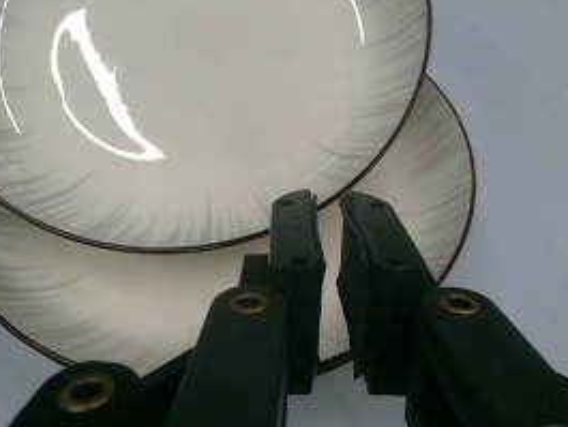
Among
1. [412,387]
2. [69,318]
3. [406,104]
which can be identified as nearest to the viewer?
[412,387]

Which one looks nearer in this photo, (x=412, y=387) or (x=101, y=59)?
(x=412, y=387)

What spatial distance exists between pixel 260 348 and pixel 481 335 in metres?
0.030

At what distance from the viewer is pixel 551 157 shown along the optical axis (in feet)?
0.745

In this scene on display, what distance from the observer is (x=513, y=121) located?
0.243 metres

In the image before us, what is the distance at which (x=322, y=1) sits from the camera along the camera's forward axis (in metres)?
0.198

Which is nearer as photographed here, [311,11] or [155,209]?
[155,209]

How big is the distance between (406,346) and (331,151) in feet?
0.373

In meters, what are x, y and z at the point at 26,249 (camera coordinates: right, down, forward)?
(-0.087, 0.012, 0.158)

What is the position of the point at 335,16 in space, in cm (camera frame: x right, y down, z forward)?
(2.2, -8.3, 19.7)

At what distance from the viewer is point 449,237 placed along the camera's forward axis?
15.2cm

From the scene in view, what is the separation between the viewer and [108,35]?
19.2 cm

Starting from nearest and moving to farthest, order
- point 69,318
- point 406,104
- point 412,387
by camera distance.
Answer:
point 412,387 < point 69,318 < point 406,104

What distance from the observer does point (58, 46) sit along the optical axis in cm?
18.9

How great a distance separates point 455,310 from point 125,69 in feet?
0.552

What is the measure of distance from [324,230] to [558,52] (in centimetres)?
21.1

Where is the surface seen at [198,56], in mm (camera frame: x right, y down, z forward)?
(-35, -65, 194)

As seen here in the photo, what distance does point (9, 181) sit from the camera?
161mm

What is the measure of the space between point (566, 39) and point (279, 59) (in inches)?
8.29

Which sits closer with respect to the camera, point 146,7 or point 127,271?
point 127,271

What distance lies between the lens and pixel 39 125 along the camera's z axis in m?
0.179

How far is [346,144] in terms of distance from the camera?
179mm

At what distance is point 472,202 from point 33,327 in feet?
0.459
